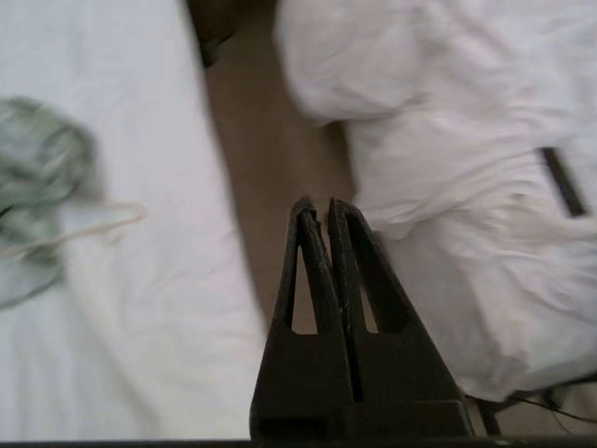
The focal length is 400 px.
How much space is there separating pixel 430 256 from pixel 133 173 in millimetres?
596

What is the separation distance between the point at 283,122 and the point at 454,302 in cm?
92.7

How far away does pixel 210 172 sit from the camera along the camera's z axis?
2.217 feet

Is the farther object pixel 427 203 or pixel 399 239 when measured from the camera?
pixel 399 239

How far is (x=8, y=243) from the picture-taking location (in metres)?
0.533

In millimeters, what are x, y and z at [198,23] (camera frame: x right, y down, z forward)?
(-348, -694, 1376)

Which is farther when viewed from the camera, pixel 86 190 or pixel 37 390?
pixel 86 190

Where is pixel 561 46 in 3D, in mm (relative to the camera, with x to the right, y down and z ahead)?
(593, -401, 897)

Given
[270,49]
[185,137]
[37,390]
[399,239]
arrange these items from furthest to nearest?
1. [270,49]
2. [399,239]
3. [185,137]
4. [37,390]

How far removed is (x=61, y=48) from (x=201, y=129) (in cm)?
28.7

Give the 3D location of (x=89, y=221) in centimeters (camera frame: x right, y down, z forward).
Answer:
(-30.3, -0.3, 57.6)

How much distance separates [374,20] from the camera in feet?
3.048

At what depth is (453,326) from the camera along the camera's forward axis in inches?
32.18

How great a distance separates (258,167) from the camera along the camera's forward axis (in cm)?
135.6

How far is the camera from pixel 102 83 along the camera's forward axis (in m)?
0.687

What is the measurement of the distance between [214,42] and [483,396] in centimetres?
142.9

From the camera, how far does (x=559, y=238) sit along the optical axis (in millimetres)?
767

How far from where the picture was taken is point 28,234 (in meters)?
0.540

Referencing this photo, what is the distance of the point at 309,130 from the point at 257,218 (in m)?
0.423

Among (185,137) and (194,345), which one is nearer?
(194,345)

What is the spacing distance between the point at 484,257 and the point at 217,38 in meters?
1.244

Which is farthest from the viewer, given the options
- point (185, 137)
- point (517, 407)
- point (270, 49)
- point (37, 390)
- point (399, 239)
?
point (270, 49)

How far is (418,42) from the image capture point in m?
0.856
